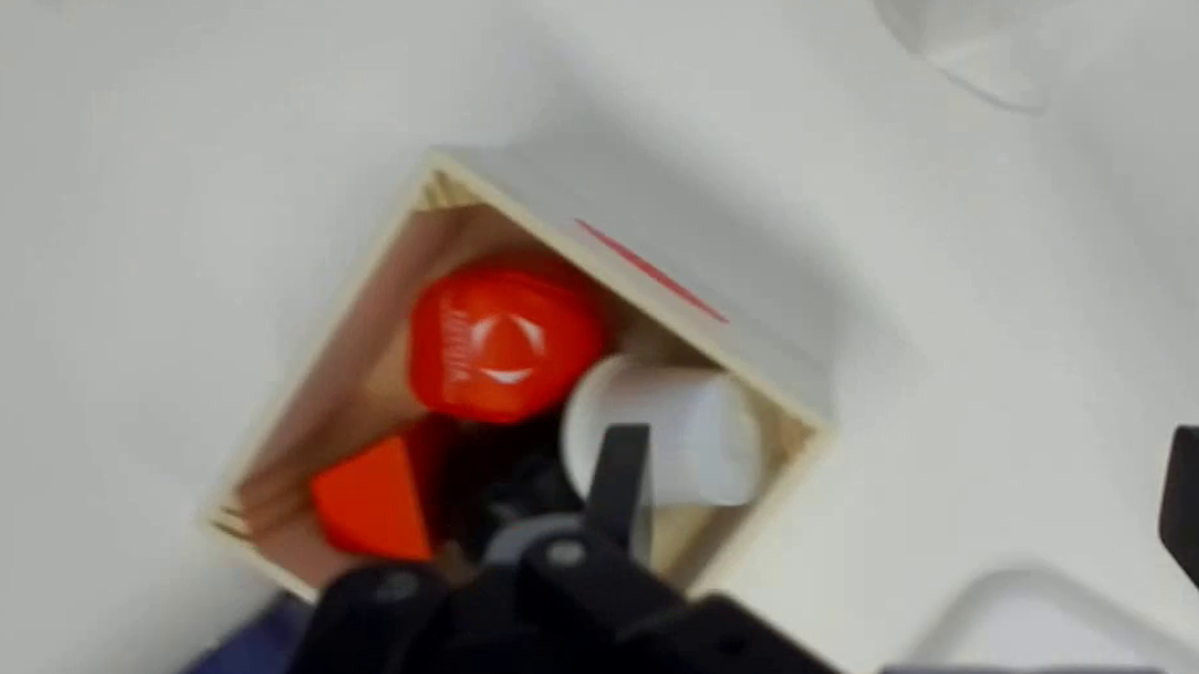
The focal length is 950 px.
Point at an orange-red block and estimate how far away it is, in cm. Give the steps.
Location: (371, 498)
Edges: (312, 480), (433, 492)
Size in the image = sqrt((433 - 312)^2 + (492 - 480)^2) = 122 px
Real size ≈ 3.7 cm
Depth = focal length * real size / size in the image = 950 * 3.7 / 122 = 28.8 cm
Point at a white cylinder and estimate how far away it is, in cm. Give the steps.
Location: (700, 434)
Edges: (657, 506), (672, 365)
Size in the image = sqrt((672 - 657)^2 + (506 - 365)^2) = 142 px
Real size ≈ 4.0 cm
Depth = focal length * real size / size in the image = 950 * 4.0 / 142 = 26.8 cm
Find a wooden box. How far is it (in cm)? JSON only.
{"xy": [659, 243], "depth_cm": 31.3}
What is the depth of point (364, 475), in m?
0.289
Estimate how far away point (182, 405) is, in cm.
33.6
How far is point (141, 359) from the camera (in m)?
0.334
